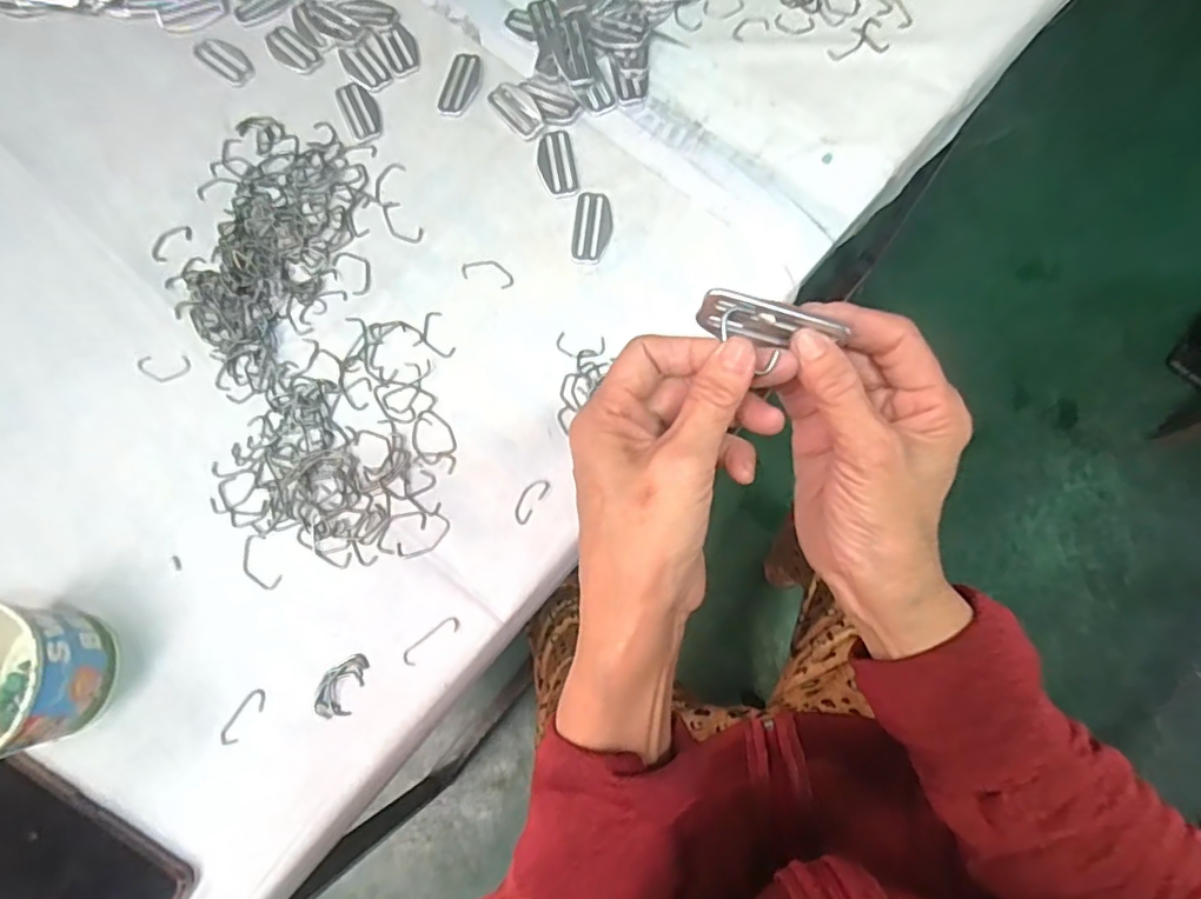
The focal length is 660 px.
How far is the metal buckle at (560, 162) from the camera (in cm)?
52.4
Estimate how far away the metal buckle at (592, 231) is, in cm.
50.8
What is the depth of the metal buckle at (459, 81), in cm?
54.7
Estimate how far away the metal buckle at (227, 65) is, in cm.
57.4
